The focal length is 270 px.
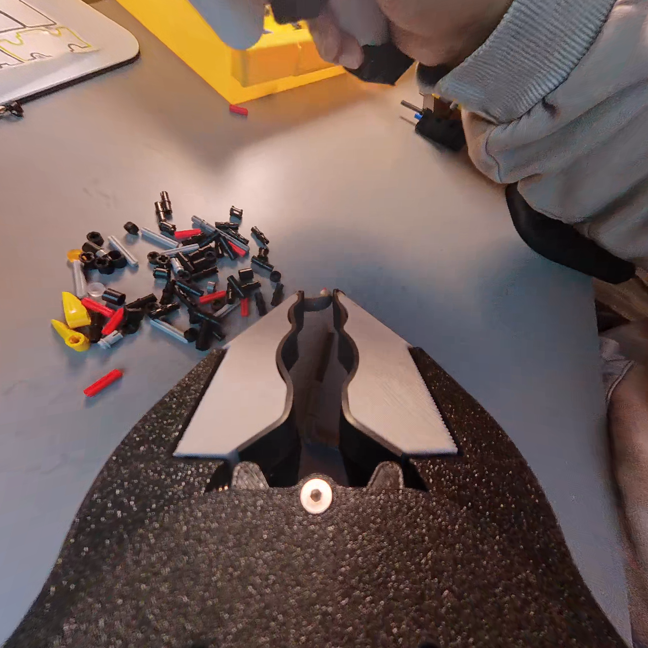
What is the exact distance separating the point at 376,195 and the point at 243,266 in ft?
0.508

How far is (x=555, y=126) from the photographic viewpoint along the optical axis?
172 mm

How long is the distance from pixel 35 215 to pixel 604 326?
0.581 meters

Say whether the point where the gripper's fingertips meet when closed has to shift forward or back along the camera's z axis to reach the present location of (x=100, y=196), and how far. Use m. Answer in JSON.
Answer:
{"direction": "forward", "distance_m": 0.023}

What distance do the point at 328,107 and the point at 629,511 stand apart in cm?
43.9

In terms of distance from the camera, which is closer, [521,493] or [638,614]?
[521,493]

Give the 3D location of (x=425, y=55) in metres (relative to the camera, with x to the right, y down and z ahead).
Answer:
(0.059, -0.157, 0.159)

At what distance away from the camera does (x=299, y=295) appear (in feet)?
0.432

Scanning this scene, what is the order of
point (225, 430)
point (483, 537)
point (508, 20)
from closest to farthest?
point (483, 537) < point (225, 430) < point (508, 20)

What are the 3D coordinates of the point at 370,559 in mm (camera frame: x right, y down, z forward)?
(7, 38, 44)

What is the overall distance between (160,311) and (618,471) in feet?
1.141

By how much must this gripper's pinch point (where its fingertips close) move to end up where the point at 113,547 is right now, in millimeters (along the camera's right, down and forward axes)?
(-37, 54, -104)

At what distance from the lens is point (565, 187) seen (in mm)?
235

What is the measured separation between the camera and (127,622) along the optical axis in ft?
0.125

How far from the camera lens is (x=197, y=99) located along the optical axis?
9.43 inches

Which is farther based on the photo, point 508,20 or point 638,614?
point 638,614

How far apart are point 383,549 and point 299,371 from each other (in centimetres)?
12.8

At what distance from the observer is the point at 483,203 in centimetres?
31.8

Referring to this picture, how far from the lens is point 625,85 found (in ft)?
0.501

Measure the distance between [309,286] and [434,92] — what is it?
0.148 metres

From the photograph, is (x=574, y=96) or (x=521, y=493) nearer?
(x=521, y=493)

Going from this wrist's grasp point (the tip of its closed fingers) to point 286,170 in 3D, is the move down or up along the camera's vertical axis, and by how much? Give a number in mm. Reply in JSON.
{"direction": "up", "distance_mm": 120}

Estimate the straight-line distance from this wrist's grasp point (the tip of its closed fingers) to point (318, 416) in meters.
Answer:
0.071

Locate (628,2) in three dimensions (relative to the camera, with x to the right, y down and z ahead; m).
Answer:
(0.147, -0.155, 0.131)

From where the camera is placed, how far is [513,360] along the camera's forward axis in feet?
0.758

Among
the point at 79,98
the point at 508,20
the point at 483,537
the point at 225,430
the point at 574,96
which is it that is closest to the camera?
the point at 483,537

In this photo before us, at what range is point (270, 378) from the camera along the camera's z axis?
8.4 centimetres
